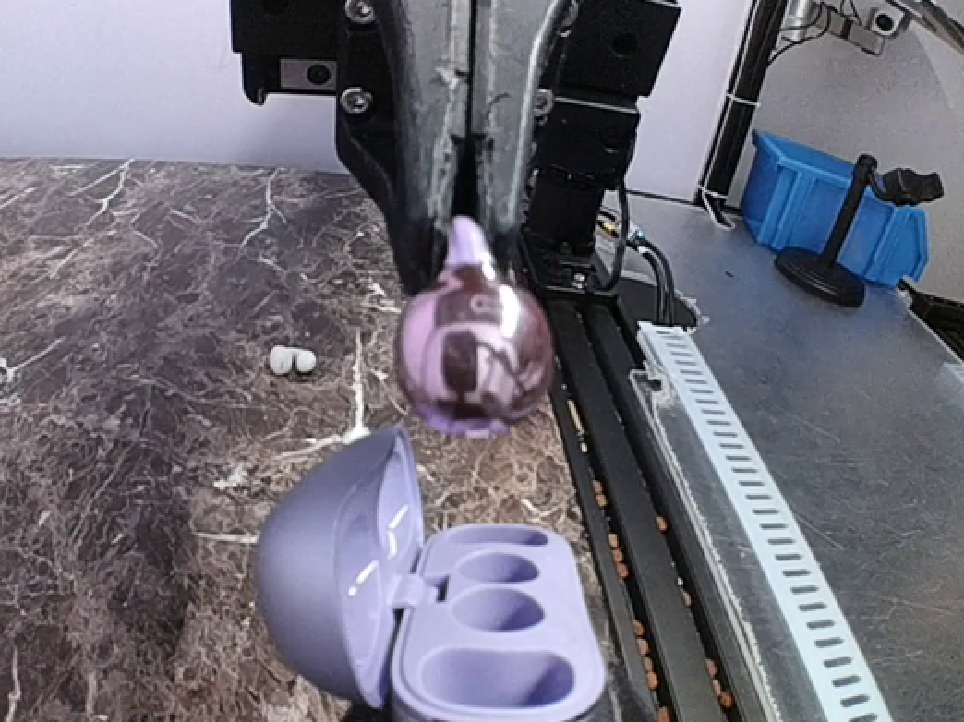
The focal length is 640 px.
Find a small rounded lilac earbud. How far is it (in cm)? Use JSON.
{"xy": [473, 348], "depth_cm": 6.6}
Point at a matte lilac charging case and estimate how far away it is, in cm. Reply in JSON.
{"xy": [466, 632], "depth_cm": 7.6}
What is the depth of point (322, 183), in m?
0.620
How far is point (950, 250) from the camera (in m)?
1.069
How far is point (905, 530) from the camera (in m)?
0.321
